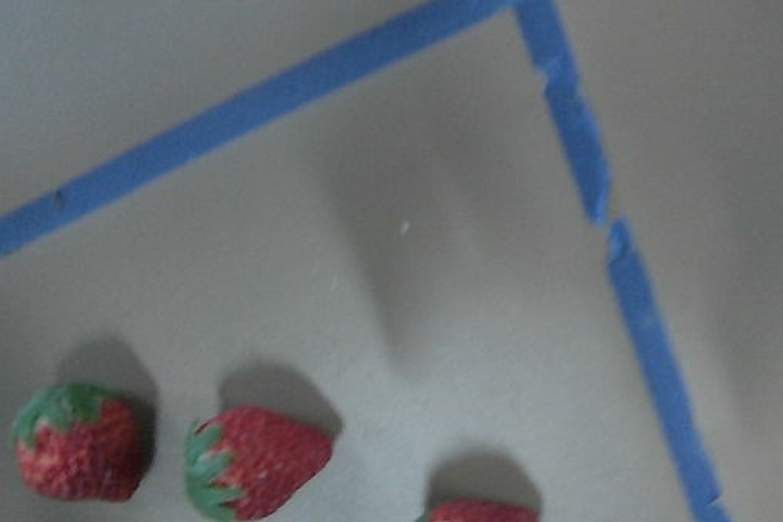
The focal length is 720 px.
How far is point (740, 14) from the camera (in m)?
0.17
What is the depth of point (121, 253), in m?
0.20
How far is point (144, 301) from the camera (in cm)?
20.8
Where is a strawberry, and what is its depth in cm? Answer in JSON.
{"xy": [251, 457], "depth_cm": 18.9}
